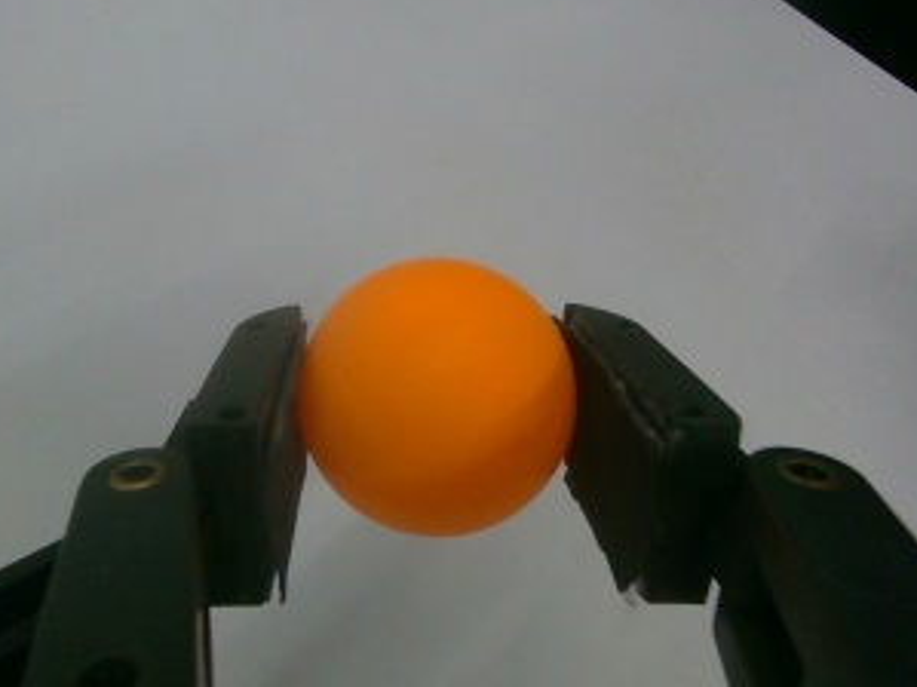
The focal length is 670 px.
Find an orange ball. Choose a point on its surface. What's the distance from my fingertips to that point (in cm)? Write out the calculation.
Where the fingertips would meet: pixel (425, 363), depth ≈ 11.4 cm
Orange ball: pixel (437, 378), depth ≈ 7.0 cm
Ahead = object depth - fingertip depth = 7.0 - 11.4 = -4.4 cm
Right of the fingertips ≈ -0.2 cm
Down from the fingertips ≈ -0.1 cm
Distance = sqrt(ahead^2 + right^2 + down^2) = sqrt((-4.4)^2 + (-0.2)^2 + (-0.1)^2) = 4.4 cm
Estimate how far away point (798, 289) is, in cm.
27.6
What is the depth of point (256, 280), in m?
0.211
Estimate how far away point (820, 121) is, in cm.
36.1
